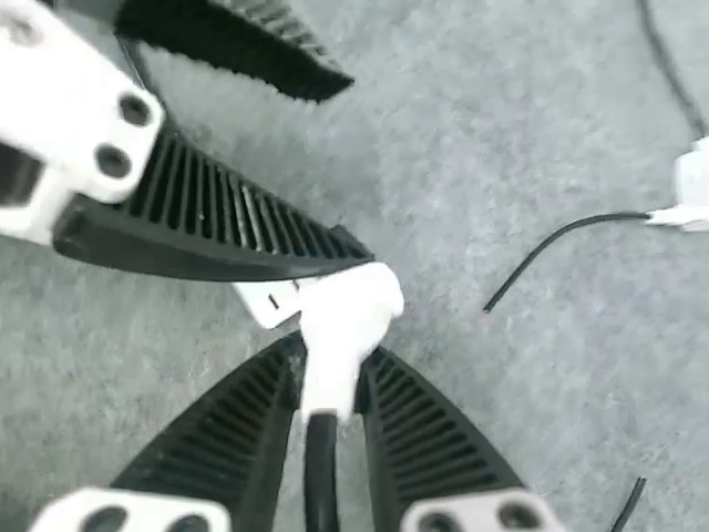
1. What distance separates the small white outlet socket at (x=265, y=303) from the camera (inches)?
~8.1 inches
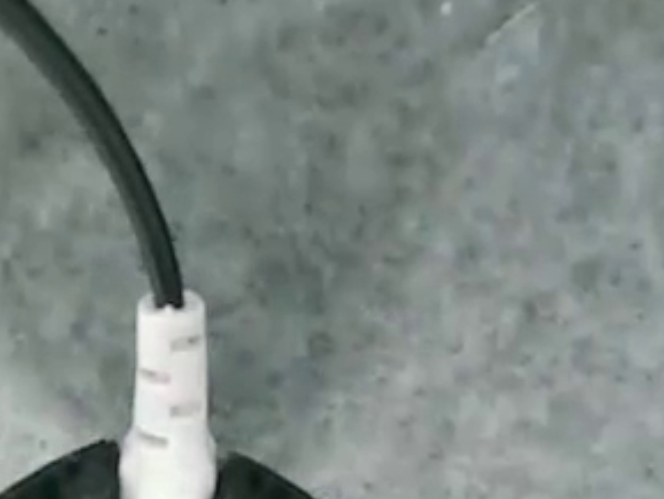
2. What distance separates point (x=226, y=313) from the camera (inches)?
~4.7 inches
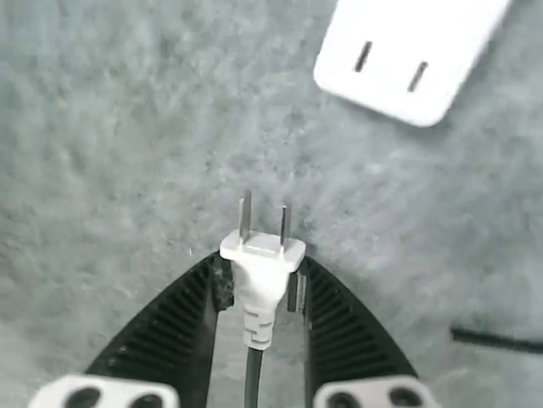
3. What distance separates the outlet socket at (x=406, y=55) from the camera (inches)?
~3.1 inches
